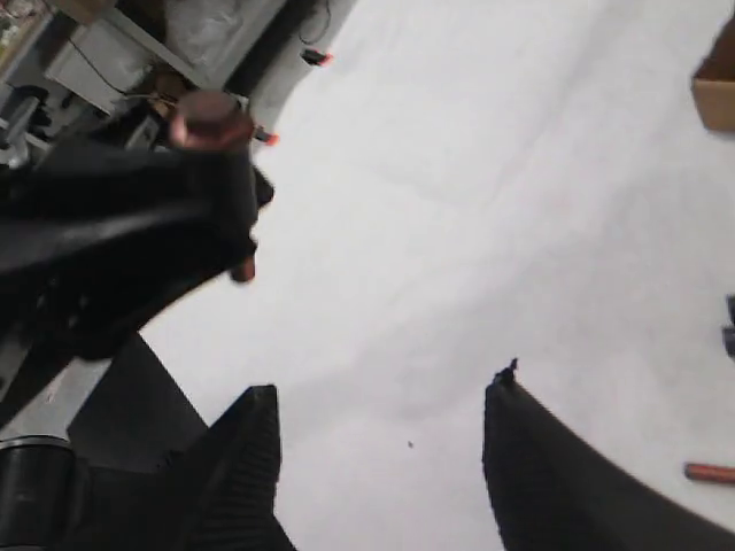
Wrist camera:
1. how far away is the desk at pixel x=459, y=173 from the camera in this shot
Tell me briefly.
About 51.2 centimetres from the camera.
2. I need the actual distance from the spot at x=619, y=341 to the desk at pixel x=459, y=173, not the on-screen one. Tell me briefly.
Somewhere around 21.2 centimetres.
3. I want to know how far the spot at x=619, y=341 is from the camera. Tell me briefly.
About 36.3 centimetres.
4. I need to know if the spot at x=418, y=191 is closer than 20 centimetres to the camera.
No.
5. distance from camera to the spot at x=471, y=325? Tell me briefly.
It's about 43.3 centimetres away.
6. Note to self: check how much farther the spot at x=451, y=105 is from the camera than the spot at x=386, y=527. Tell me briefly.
About 16.0 centimetres.
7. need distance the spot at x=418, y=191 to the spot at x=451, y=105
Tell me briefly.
9.9 centimetres
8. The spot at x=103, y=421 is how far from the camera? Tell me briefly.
Somewhere near 67.8 centimetres.
